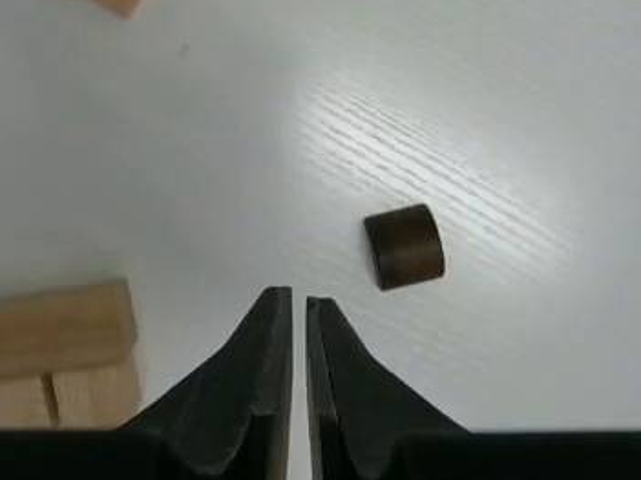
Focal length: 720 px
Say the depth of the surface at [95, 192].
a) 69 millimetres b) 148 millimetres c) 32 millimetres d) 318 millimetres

d)

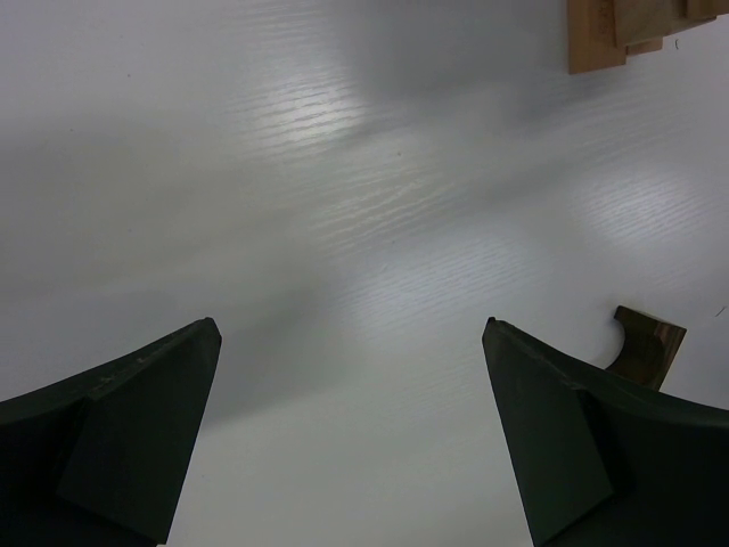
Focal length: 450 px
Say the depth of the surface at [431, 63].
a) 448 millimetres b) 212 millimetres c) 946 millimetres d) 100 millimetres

b)

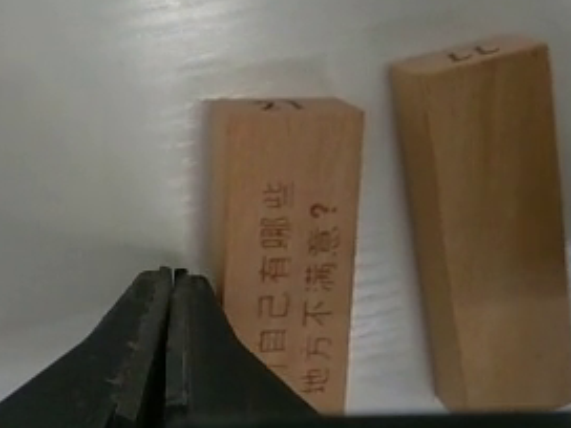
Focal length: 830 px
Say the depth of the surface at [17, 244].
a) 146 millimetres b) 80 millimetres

a)

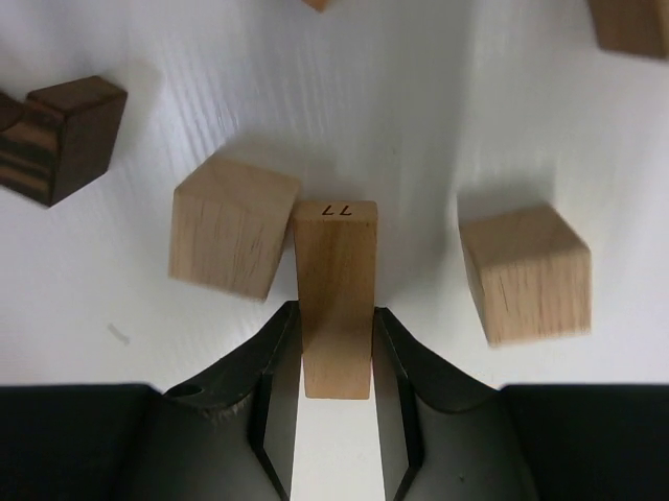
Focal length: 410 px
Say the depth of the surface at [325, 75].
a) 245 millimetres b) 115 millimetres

b)

